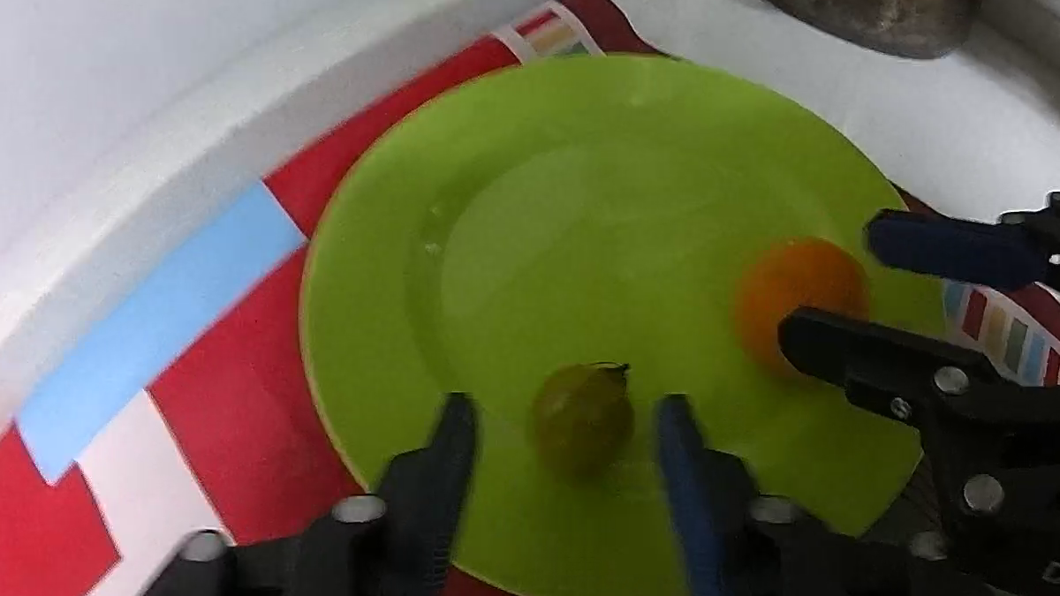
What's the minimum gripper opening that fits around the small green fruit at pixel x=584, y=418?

Roughly 2.8 cm.

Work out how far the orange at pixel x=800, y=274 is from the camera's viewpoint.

It's 15.2 cm away.

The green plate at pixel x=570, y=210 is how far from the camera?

Maybe 20.2 cm.

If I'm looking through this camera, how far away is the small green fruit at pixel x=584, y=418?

I'd say 13.7 cm.

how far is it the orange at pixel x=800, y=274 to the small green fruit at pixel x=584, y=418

About 7.7 cm, straight-line.

